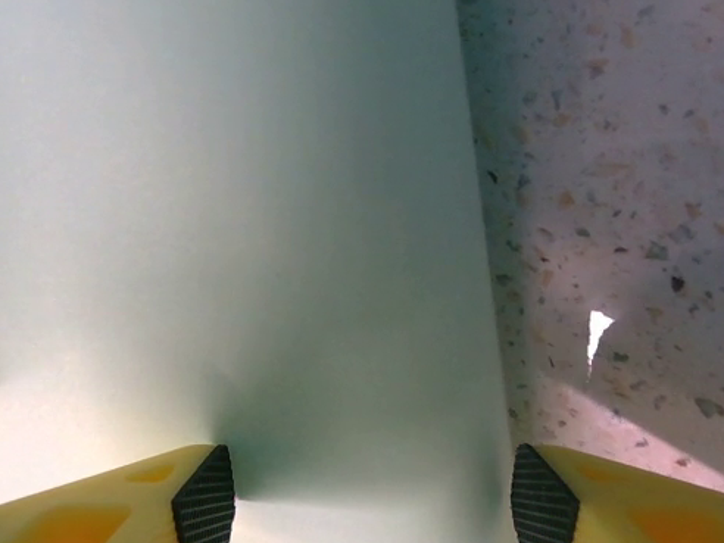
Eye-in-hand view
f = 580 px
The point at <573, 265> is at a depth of ten centimetres.
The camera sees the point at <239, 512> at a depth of eleven centimetres.
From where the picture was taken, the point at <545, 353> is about eleven centimetres away.
